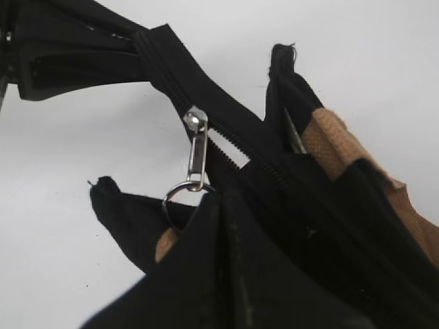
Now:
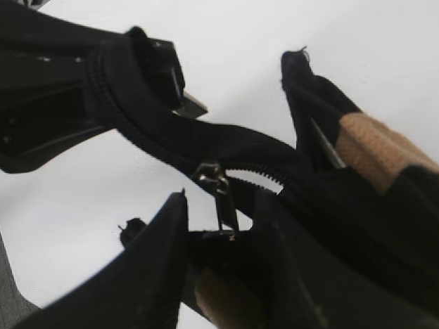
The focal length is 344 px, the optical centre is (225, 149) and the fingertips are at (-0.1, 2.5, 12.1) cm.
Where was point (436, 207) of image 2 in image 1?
[375, 193]
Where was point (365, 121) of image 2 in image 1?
[332, 117]
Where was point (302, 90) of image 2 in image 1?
[286, 81]
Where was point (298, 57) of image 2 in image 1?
[287, 51]
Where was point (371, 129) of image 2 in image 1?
[336, 124]
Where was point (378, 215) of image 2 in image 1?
[329, 195]
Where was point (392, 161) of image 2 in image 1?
[348, 151]
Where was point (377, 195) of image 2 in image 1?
[329, 180]
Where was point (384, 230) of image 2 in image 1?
[333, 206]
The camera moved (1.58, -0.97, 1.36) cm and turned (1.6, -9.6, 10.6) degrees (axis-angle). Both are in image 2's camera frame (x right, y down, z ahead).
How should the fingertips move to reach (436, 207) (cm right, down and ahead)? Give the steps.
Match in image 1: (375, 193)
Lens distortion: small
Without the rotation = (375, 193) rotated by (-1.6, 9.6, -10.6) degrees = (457, 171)
Parallax in y = 171 - 207 = -36 px
Pixels from centre = 171 - 149 = 22 px
Depth = (focal length × move down - pixels from centre × move ahead) / parallax = (344 × (-0.97) - 22 × 1.36) / (-36) = (-333.68 - 29.92) / (-36) = -363.6 / (-36) = 10.1 cm
Right of the camera = (x - centre x) × depth / focal length = (436 - 225) × 10.1 / 344 = 6.2 cm
Down from the camera = (y - centre y) × depth / focal length = (207 - 149) × 10.1 / 344 = 1.7 cm
From the fingertips = (right, down, depth) - fingertips = (6.2, 1.7, 10.1) - (-0.1, 2.5, 12.1) = (6.3, -0.8, -2.0) cm
Between the fingers? no
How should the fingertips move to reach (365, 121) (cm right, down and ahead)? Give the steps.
Match in image 1: (332, 117)
Lens distortion: small
Without the rotation = (332, 117) rotated by (-1.6, 9.6, -10.6) degrees = (391, 99)
Parallax in x = 391 - 365 = 26 px
Pixels from centre = 391 - 225 = 166 px
Depth = (focal length × move right - pixels from centre × move ahead) / parallax = (344 × 1.58 - 166 × 1.36) / 26 = (543.52 - 225.76) / 26 = 317.76 / 26 = 12.2 cm
Right of the camera = (x - centre x) × depth / focal length = (365 - 225) × 12.2 / 344 = 5.0 cm
Down from the camera = (y - centre y) × depth / focal length = (121 - 149) × 12.2 / 344 = -1.0 cm
From the fingertips = (right, down, depth) - fingertips = (5.0, -1.0, 12.2) - (-0.1, 2.5, 12.1) = (5.1, -3.5, 0.1) cm
Between the fingers? no
